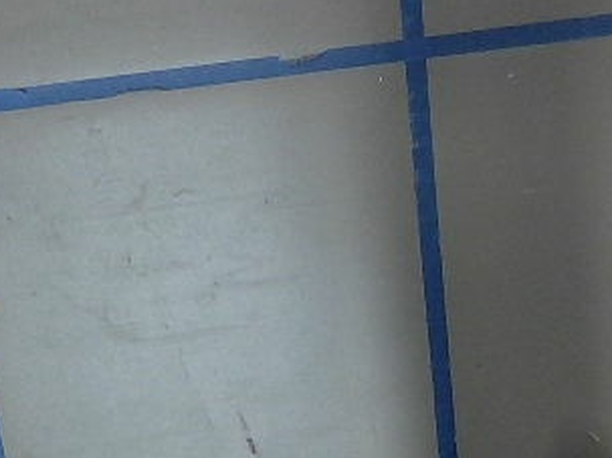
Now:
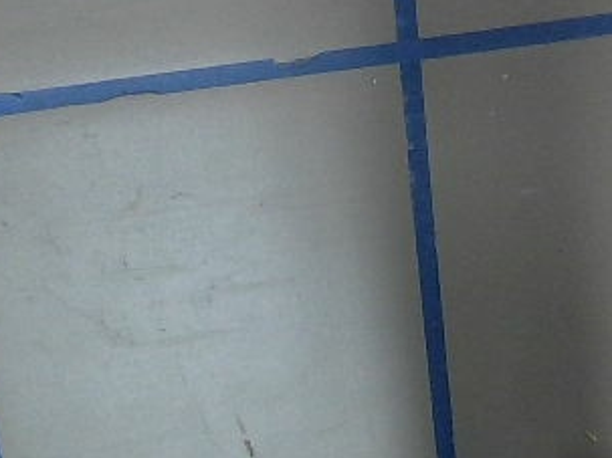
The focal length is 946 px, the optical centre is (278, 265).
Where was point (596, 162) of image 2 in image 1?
[601, 162]
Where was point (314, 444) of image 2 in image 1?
[316, 442]
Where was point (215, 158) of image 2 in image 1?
[219, 155]
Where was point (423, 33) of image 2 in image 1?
[428, 31]
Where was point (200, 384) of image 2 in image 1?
[203, 381]
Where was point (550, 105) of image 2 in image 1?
[555, 105]
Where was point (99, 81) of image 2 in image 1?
[105, 77]
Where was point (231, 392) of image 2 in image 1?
[233, 389]
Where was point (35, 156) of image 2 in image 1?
[40, 151]
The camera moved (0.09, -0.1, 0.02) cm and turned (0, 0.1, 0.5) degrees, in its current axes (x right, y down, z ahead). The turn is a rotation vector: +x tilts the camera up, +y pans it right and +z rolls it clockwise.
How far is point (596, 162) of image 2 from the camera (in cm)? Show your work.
Match in image 1: (601, 162)
Lens distortion: small
Corrected for the turn = (601, 162) rotated by (0, -0.1, -0.5) degrees = (598, 159)
Shift in y = 159 - 162 = -3 px, too small to triangulate
Depth ~ 45.0 cm
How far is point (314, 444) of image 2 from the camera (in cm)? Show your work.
Match in image 1: (316, 442)
Lens distortion: small
Corrected for the turn = (316, 442) rotated by (0, -0.1, -0.5) degrees = (316, 442)
Shift in x = 316 - 314 = 2 px, too small to triangulate
Depth ~ 49.3 cm
